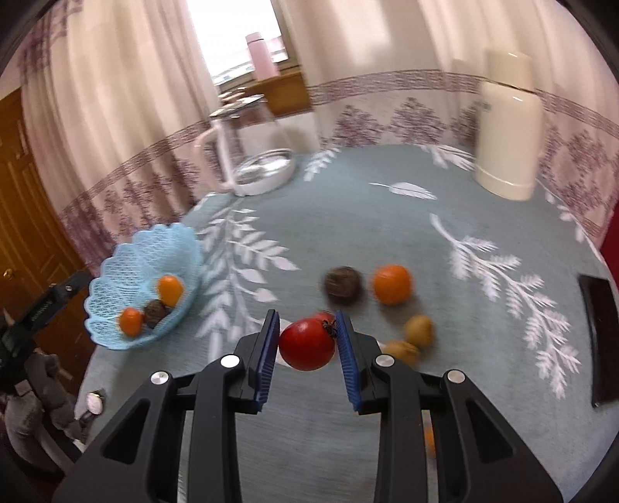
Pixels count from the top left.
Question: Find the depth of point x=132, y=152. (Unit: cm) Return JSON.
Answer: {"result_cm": 62.1}

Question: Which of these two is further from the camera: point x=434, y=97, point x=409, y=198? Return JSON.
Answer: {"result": "point x=434, y=97"}

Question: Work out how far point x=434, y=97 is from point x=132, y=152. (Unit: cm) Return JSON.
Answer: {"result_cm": 94.3}

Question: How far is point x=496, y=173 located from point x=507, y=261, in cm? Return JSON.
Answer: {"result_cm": 17.1}

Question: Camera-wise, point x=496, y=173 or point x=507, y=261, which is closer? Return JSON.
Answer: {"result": "point x=507, y=261"}

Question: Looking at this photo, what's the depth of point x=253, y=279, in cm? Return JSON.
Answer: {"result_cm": 29.1}

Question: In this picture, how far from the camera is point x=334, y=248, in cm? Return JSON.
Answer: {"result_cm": 29.3}

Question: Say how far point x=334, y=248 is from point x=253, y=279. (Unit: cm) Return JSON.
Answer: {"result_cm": 10.7}

